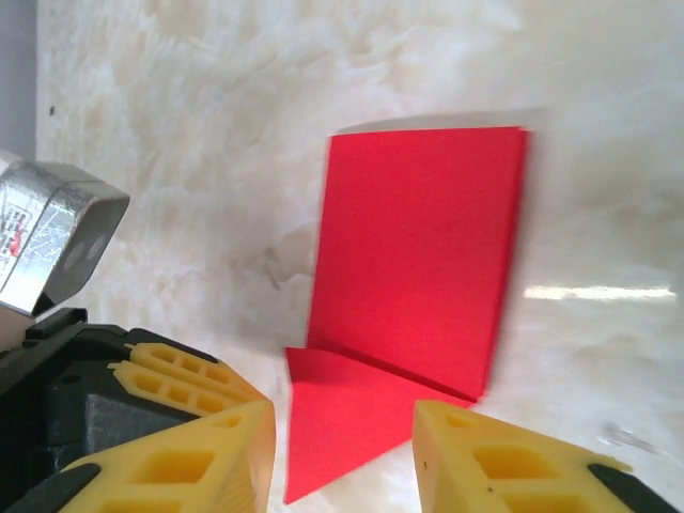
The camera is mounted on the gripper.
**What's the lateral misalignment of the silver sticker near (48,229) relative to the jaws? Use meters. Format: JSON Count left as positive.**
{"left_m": 0.081}

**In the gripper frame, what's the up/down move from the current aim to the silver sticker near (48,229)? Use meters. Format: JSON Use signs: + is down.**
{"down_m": -0.031}

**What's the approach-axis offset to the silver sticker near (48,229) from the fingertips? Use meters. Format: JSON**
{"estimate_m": 0.038}

